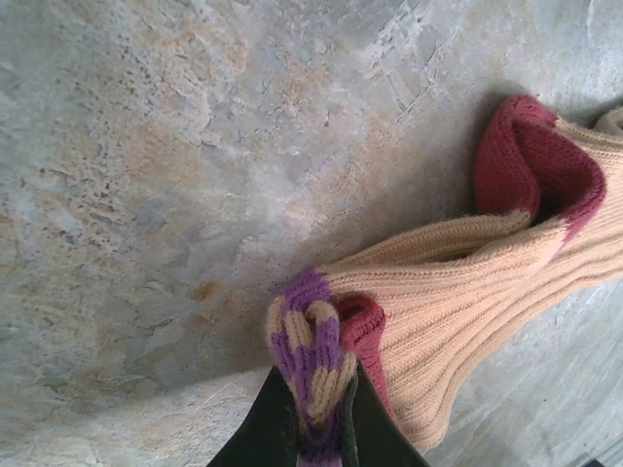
Out of the surface at (27,256) and the surface at (522,333), which is closer in?

the surface at (27,256)

Would the surface at (232,130) be farther from the viewpoint than the surface at (535,96)? Return a boolean.

false

What is the true 3D distance from the surface at (92,394) to the surface at (27,256)? Roughly is fine.

3 centimetres

distance from camera to the surface at (92,394)? Roughly is fine.

8 centimetres

What distance separates the surface at (284,192) from the camera? Roughly is fine.

8 centimetres

